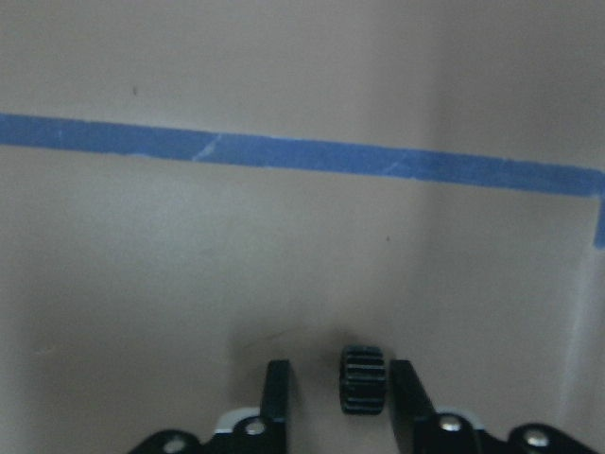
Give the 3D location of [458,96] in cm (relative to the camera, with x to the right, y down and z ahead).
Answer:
(5.0, -4.3, 14.4)

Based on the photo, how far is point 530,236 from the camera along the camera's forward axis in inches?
5.94

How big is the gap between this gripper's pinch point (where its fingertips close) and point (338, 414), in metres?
0.01

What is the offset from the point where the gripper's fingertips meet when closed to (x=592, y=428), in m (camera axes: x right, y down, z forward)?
(0.093, 0.016, 0.000)

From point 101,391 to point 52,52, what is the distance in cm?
11.4

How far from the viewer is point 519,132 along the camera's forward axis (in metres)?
0.15

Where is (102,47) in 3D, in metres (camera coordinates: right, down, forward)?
(-0.064, -0.058, 0.139)

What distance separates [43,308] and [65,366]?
0.02m

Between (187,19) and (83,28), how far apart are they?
0.03 metres

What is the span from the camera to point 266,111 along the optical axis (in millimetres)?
143

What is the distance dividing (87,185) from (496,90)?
0.14 metres

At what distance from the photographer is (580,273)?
0.502ft

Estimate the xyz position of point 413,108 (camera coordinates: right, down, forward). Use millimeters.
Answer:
(36, -40, 144)

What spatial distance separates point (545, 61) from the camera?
0.471 ft

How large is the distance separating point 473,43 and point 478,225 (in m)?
0.06

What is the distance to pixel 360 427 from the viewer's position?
15.8cm

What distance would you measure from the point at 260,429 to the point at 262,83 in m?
0.10

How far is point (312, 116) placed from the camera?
14.4 cm

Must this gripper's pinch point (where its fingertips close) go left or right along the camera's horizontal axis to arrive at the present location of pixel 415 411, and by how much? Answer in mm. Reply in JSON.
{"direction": "right", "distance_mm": 18}

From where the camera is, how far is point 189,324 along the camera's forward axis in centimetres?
15.1

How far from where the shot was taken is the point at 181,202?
0.15 m
